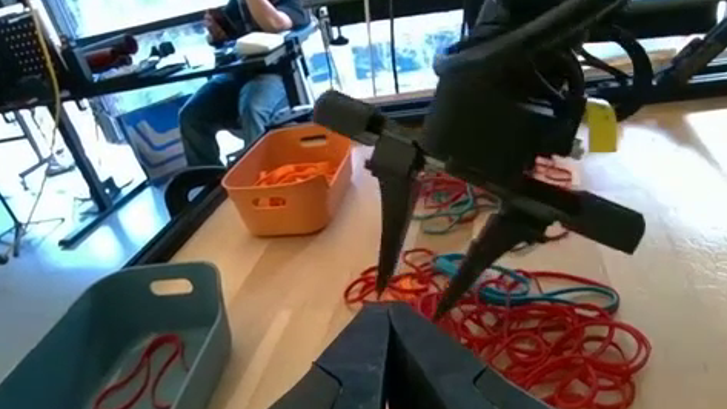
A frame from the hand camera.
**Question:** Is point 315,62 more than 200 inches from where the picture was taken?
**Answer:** no

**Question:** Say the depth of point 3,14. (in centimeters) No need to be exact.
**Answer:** 192

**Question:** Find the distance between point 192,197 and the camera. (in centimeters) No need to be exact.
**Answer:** 59

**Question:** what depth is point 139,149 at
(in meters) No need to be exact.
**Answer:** 2.94

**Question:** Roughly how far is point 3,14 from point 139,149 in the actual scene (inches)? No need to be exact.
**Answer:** 43

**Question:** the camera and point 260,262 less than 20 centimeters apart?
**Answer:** no

